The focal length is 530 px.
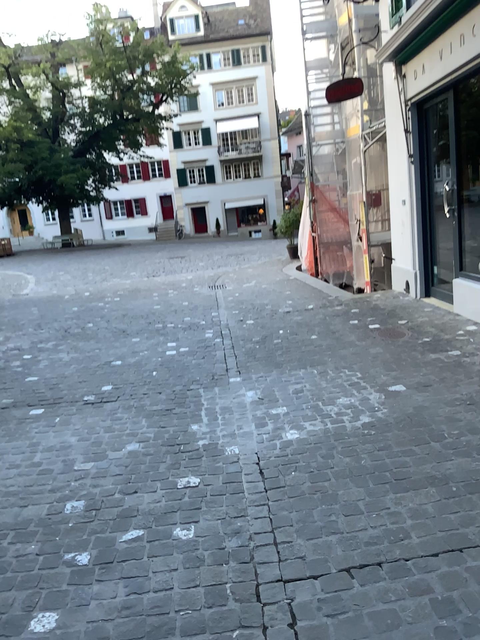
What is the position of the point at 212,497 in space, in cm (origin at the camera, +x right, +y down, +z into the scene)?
(-13, 89, 256)

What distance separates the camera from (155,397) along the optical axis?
13.3ft

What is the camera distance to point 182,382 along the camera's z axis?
4371 millimetres

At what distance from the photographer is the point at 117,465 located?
299cm

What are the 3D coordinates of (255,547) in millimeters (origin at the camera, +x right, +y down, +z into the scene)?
(65, 951, 2156)

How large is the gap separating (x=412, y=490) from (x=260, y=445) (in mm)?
960

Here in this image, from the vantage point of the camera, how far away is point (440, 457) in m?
2.65

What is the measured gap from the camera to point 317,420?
3.34 meters

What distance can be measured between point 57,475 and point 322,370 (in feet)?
7.21

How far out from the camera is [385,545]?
2.06 meters

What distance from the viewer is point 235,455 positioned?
118 inches

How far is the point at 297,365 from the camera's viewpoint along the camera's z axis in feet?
14.8

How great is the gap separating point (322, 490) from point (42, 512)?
135 cm

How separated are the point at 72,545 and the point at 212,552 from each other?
617mm

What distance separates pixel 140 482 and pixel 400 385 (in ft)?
6.32

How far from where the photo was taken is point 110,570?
82.3 inches

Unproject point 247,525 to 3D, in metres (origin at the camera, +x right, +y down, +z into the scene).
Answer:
(0.04, 0.92, 2.32)
